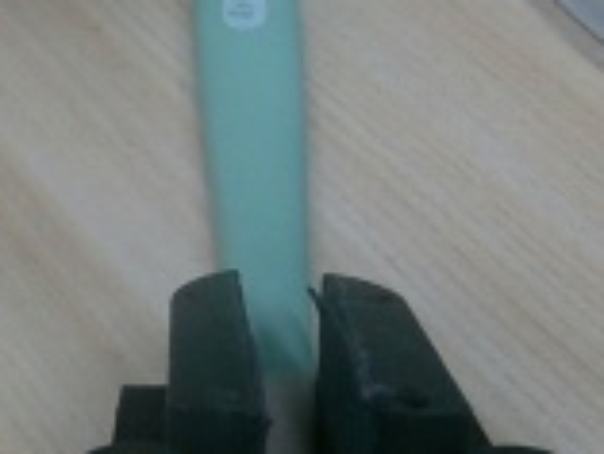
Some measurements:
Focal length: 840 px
Between the point at (x=378, y=340) and the point at (x=578, y=44), which is at greater depth?
The point at (x=578, y=44).
Can you tell if the point at (x=359, y=17) is closer to the camera than the point at (x=205, y=363)? Write 1 for yes and 0 for no.
0
Depth estimate for the point at (x=209, y=328), please. In cm, please.
8.4 cm.
